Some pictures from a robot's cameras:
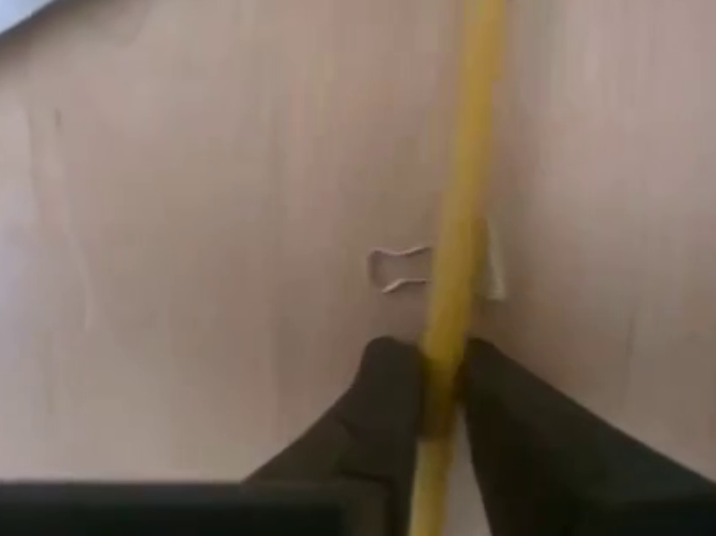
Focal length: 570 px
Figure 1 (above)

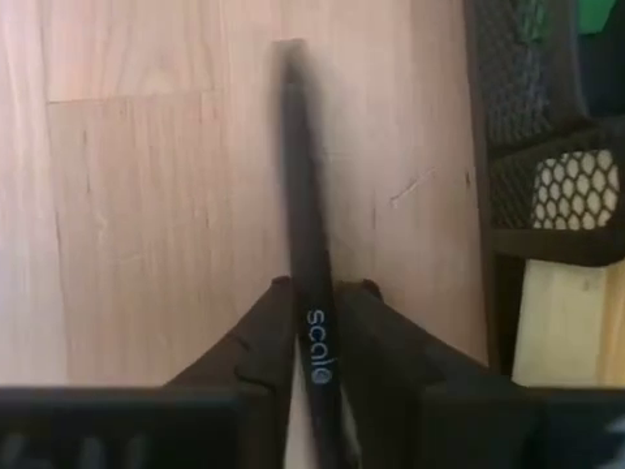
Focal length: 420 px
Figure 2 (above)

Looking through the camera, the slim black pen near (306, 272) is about 10.1 cm away.
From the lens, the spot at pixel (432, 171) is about 10.2 cm away.
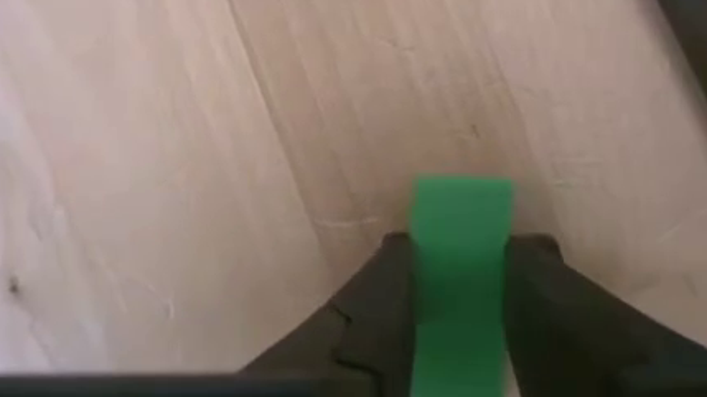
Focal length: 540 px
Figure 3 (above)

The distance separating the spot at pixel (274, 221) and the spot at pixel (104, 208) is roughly 2.9 cm.
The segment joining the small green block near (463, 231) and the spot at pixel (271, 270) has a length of 3.4 cm.
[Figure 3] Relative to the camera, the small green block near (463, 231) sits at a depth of 8.5 cm.
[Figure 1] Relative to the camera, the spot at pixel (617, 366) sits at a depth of 8.8 cm.
